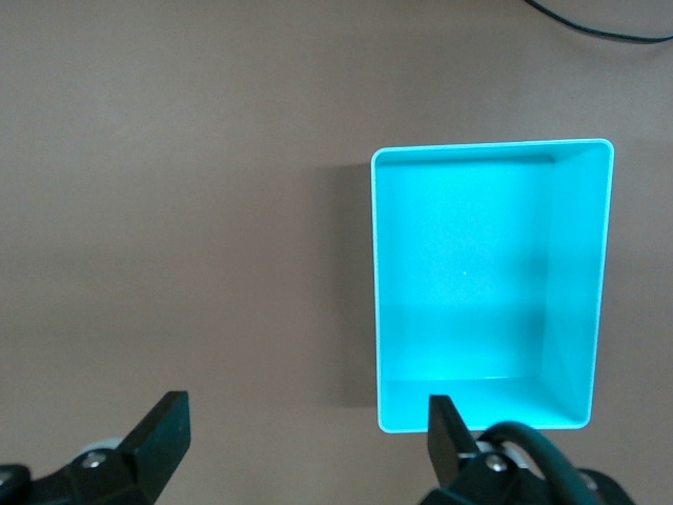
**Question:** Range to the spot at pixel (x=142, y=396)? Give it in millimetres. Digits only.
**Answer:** 578

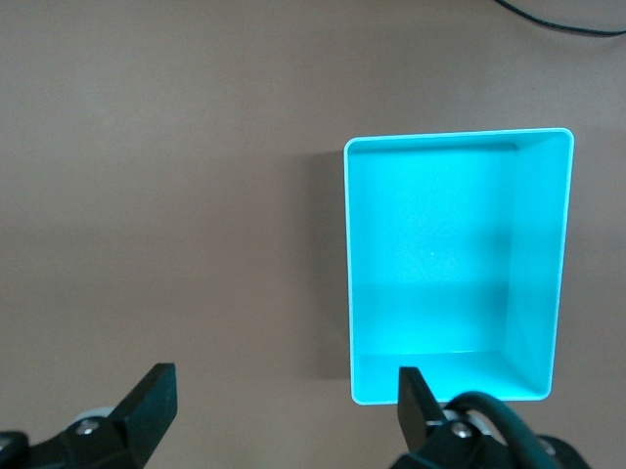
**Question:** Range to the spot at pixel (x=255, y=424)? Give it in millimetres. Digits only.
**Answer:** 587

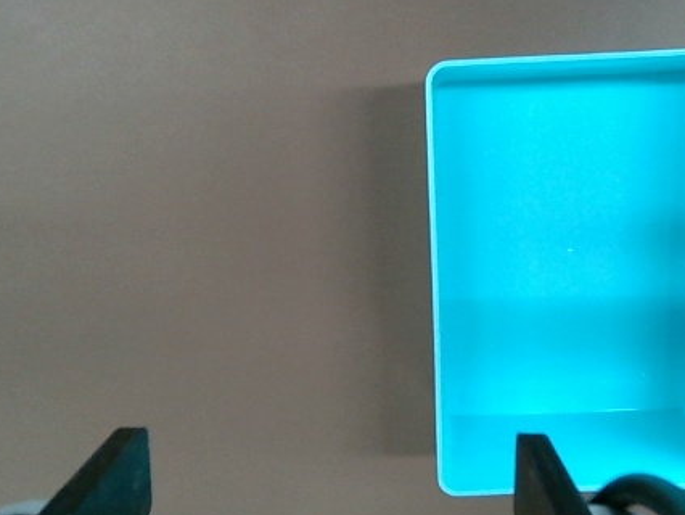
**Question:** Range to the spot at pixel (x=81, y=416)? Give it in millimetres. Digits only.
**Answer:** 598

